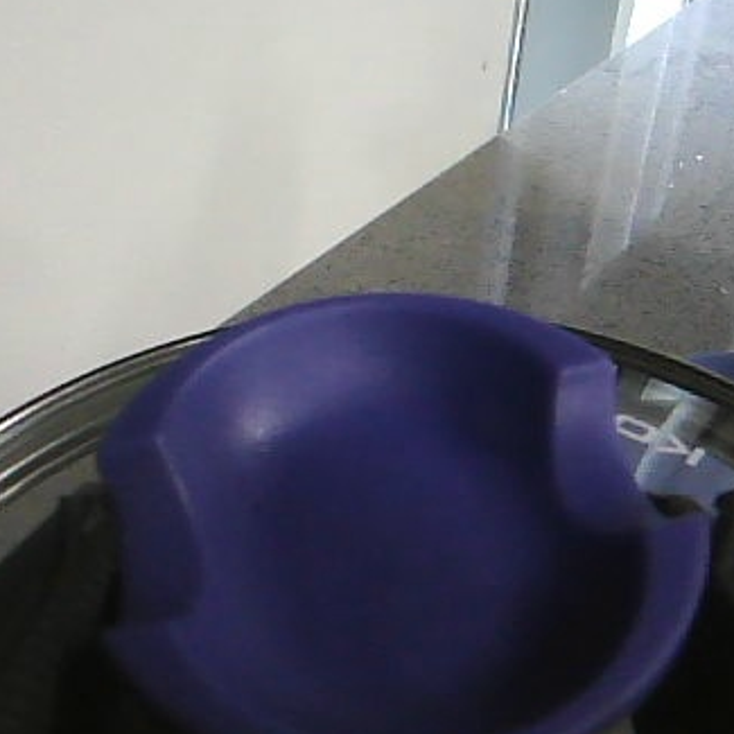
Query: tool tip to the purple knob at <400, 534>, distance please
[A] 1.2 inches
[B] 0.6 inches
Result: [B] 0.6 inches
